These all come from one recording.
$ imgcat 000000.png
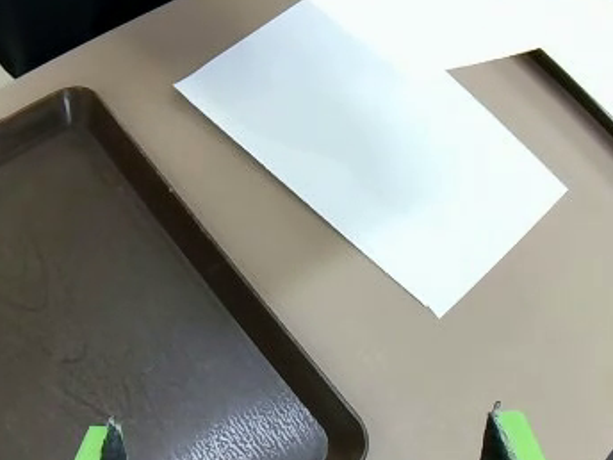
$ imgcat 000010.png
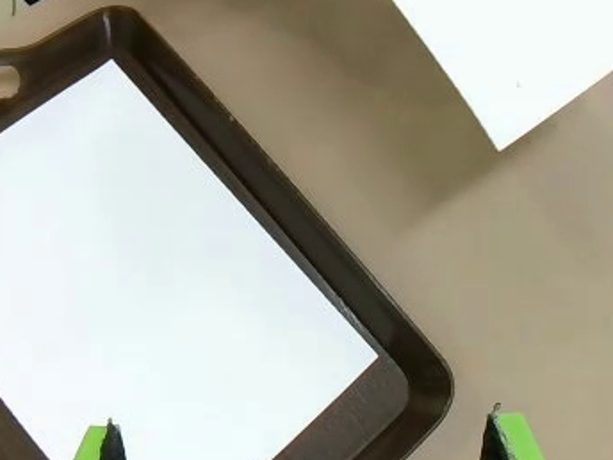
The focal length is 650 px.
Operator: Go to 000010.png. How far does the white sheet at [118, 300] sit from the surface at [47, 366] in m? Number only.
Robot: 0.065
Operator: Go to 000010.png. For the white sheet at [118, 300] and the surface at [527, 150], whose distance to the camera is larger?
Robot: surface at [527, 150]
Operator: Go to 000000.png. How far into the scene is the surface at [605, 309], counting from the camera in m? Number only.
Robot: 0.562
